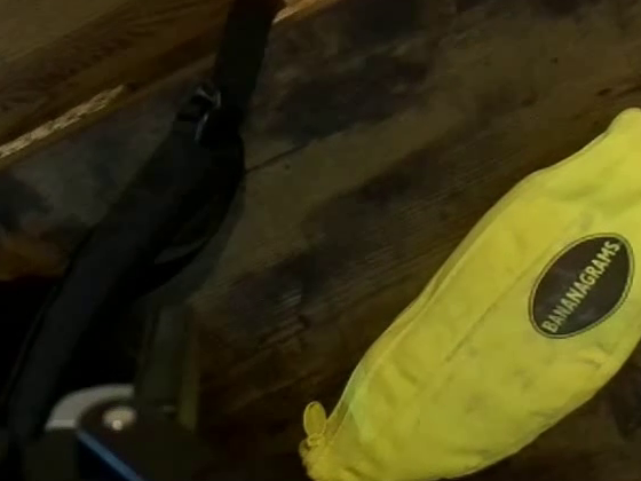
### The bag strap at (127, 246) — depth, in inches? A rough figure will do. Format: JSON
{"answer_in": 13}

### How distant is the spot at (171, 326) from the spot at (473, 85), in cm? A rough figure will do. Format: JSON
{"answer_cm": 26}

